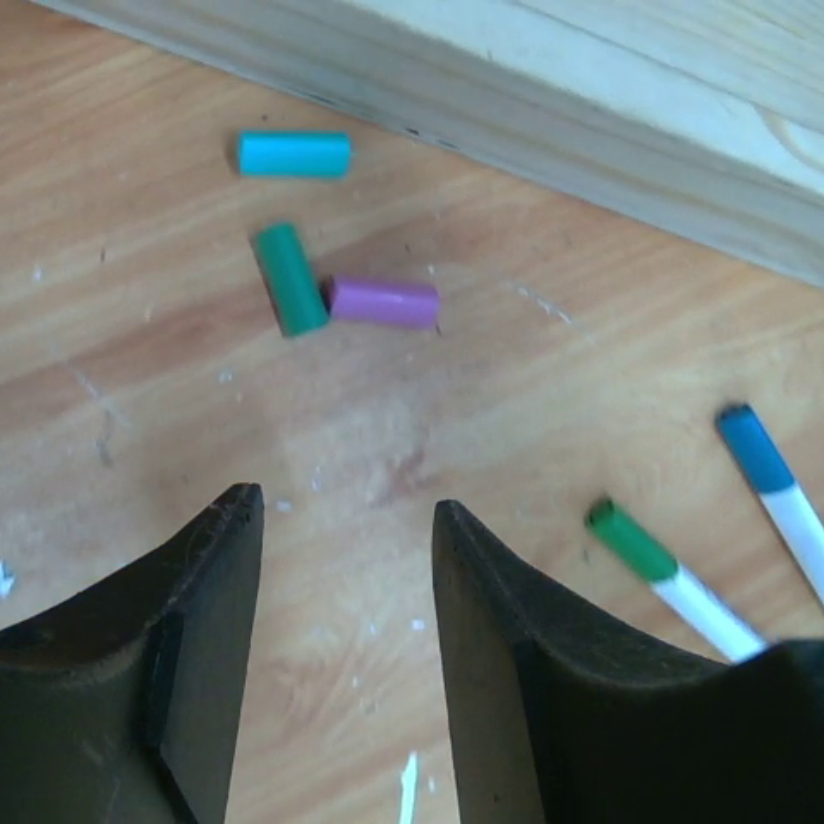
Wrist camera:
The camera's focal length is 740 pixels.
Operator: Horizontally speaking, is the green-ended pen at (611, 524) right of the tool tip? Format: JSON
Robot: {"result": true}
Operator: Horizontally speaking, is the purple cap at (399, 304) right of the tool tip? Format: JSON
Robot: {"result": true}
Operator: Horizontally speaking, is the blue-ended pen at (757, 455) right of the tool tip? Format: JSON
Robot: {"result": true}
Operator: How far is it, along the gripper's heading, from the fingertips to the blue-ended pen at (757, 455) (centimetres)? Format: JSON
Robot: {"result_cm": 6.6}
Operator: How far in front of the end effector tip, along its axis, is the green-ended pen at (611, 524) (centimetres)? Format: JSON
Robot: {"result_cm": 4.2}
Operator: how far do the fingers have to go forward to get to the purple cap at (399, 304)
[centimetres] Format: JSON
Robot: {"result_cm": 7.8}
